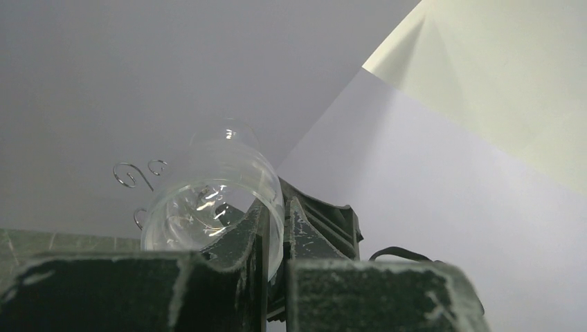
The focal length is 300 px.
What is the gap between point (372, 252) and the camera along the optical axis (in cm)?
85.9

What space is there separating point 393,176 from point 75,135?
0.805m

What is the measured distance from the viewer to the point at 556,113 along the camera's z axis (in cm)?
79.6

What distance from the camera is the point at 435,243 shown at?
0.787 m

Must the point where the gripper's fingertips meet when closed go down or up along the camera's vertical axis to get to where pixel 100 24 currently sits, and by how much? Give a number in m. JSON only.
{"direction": "up", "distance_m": 0.271}

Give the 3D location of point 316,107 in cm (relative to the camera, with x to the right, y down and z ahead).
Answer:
(8.2, -20.7, 102.7)

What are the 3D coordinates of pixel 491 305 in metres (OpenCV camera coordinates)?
(0.469, 0.324, 0.695)

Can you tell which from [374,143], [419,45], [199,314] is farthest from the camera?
[419,45]

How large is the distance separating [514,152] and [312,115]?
1.982 ft

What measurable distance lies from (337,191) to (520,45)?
2.296ft

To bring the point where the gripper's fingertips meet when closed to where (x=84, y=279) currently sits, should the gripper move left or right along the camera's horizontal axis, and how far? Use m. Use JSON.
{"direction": "left", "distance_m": 0.017}

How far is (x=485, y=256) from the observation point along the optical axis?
726mm

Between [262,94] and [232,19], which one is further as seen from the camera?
[262,94]

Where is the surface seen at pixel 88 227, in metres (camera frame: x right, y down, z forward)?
(-0.528, 0.155, 0.763)

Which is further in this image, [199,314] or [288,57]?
[288,57]

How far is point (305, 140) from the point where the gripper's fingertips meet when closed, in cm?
93.9

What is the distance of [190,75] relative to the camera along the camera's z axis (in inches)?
26.71

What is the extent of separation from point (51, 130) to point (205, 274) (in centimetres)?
71.4

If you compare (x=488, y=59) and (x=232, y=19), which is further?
(x=488, y=59)

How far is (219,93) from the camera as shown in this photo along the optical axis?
0.755 m

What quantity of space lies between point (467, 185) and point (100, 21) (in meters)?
0.902

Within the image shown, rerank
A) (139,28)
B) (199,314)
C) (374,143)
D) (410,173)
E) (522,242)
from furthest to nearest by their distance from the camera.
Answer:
(374,143)
(410,173)
(522,242)
(139,28)
(199,314)

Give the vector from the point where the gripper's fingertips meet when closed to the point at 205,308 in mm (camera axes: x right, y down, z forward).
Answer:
(-5, 1, -111)

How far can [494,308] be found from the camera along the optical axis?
69.0cm

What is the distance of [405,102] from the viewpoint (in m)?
0.942

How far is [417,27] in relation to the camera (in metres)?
1.040

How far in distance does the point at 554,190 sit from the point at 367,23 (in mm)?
674
